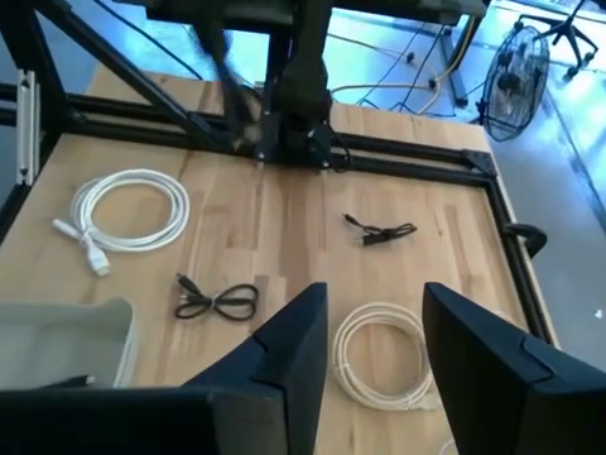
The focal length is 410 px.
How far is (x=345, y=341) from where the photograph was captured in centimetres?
52.8

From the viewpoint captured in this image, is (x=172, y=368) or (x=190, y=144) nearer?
(x=172, y=368)

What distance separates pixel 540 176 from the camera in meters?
2.190

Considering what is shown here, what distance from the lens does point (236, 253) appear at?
0.595 meters

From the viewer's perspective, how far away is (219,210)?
63.6 centimetres

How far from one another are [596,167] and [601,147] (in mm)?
250

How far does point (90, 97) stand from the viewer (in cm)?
70.7

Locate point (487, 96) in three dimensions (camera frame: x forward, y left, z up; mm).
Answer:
(1961, -925, 653)

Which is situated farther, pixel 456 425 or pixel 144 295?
pixel 144 295

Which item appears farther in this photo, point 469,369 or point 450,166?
point 450,166

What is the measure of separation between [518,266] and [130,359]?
1.878ft

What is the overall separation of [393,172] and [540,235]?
0.901 feet

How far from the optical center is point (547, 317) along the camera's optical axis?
23.03 inches

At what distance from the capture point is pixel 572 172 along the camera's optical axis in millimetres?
2257

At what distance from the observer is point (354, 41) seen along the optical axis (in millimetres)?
2698

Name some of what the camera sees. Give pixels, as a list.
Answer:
- white coiled cable (379,357)

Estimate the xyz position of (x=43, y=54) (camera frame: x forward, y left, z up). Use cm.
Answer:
(57.5, 34.2, 22.9)

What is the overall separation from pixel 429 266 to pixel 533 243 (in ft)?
0.664
